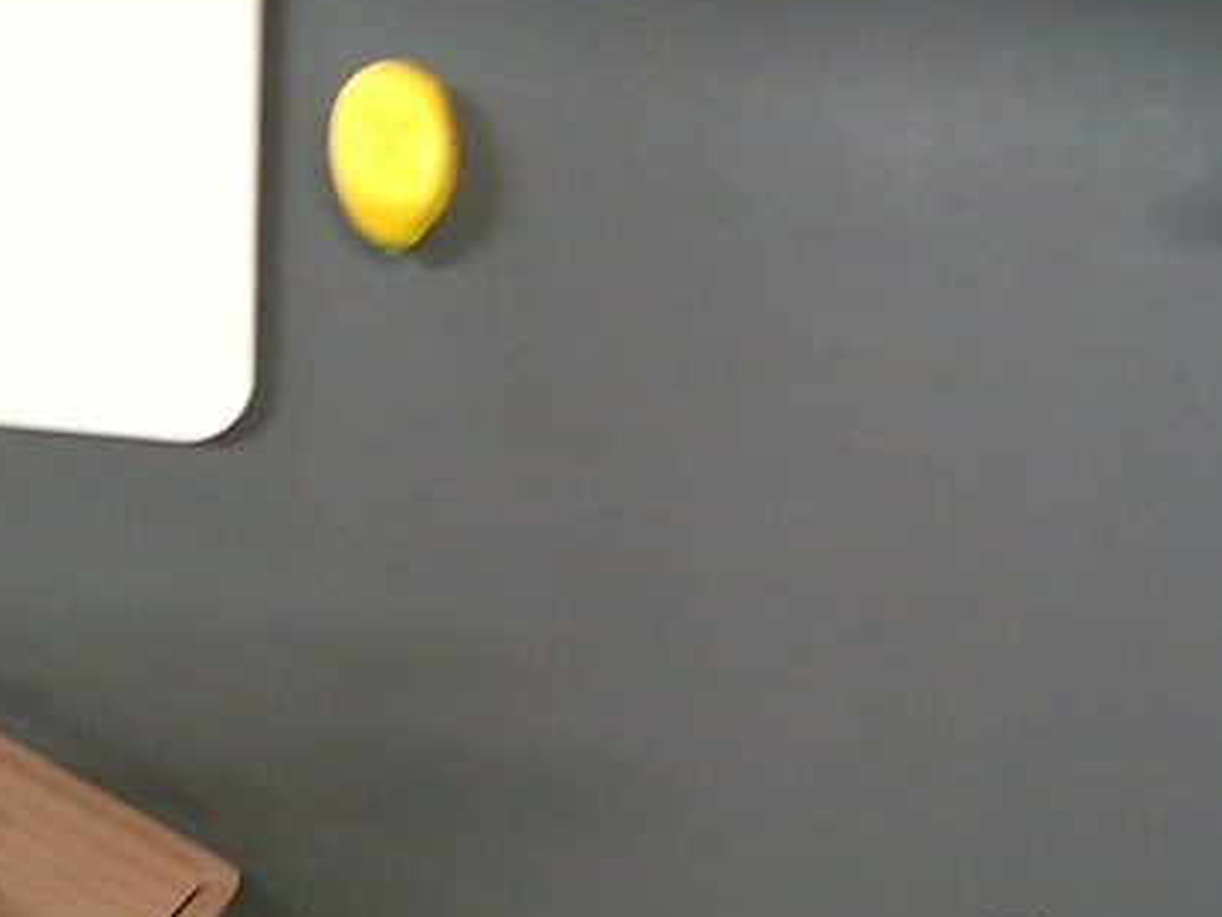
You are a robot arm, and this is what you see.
camera-to-lemon at (x=392, y=126) distance (centimeters): 53.0
the lemon at (x=392, y=126) - width (centimeters): 6.0
the lemon at (x=392, y=126) length estimate (centimeters): 8.6
